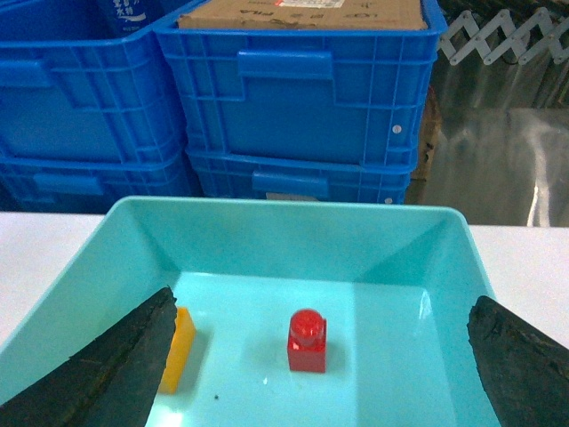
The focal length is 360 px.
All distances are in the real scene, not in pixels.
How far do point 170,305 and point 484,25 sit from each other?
54.07 inches

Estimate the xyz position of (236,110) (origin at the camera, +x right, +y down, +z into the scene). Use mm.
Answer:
(-67, -139, 444)

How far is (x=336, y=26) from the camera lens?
400mm

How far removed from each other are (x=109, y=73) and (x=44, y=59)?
0.07m

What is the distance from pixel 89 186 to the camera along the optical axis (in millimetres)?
500

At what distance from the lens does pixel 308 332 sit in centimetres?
27.5

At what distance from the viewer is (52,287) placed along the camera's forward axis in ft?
0.86

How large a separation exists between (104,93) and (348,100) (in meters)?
0.29

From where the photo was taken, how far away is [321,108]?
1.371 ft

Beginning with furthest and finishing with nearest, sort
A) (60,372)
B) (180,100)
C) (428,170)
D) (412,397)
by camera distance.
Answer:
(428,170)
(180,100)
(412,397)
(60,372)

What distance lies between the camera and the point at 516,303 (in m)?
0.35

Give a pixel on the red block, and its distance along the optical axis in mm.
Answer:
[307, 340], 276 mm

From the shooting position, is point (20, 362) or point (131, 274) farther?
point (131, 274)

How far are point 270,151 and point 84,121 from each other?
238mm

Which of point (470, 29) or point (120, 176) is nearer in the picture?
point (120, 176)

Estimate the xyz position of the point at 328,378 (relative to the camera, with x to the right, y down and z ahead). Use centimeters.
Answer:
(3.2, 13.2, 30.0)

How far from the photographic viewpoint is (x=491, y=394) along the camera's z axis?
0.09 metres

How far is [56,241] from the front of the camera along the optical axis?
45.2 centimetres
